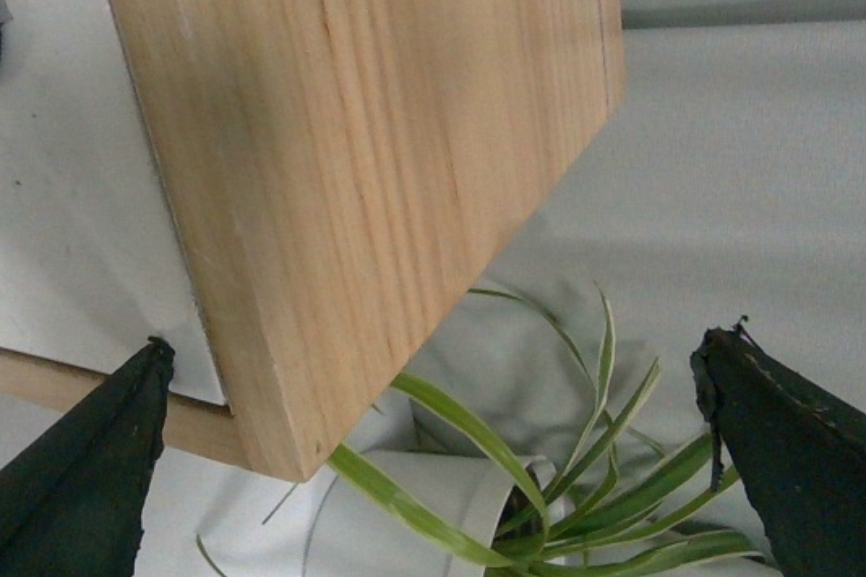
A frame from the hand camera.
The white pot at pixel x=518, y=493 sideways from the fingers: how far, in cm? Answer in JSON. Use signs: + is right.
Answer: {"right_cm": 9.3}
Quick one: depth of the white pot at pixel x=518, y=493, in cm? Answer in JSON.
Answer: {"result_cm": 40.1}
